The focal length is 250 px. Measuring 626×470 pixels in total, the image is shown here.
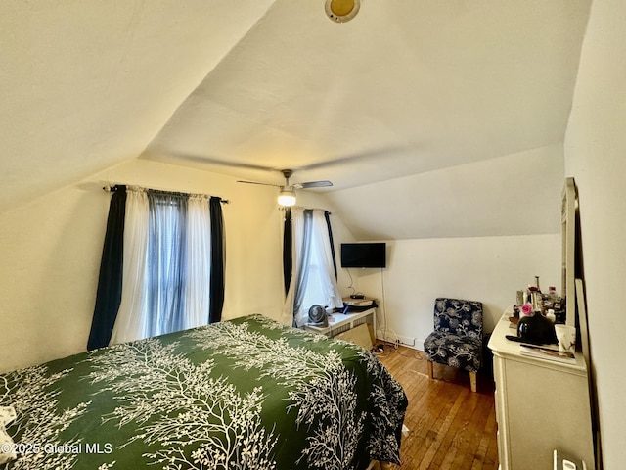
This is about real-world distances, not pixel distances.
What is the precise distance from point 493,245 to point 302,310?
2.71 meters

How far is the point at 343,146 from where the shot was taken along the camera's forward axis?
7.03 ft

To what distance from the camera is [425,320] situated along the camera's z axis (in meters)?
3.83

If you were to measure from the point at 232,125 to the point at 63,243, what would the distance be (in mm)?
1655

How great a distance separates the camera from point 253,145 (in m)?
2.06

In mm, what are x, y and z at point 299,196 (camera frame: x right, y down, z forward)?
(-200, -586, 3787)

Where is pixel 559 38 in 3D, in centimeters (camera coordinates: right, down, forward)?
(104, -82, 105)

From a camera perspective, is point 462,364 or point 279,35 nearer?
point 279,35

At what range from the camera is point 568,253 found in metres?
1.49

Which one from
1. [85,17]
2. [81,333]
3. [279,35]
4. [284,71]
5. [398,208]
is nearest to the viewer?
[85,17]

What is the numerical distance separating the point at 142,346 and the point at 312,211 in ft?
8.54

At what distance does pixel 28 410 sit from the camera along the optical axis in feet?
4.01

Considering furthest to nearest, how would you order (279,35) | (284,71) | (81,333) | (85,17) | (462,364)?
(462,364), (81,333), (284,71), (279,35), (85,17)

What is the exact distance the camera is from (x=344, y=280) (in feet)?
14.9

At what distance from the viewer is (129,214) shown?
7.29 feet

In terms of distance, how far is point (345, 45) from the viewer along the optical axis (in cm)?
106

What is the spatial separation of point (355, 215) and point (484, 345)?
243 cm

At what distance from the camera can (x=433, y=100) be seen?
148cm

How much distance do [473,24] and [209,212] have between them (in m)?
2.55

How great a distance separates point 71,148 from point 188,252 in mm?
1419

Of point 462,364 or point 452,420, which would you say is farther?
point 462,364

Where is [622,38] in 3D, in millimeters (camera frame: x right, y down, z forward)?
(745, -472, 601)

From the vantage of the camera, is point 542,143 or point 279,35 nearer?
point 279,35
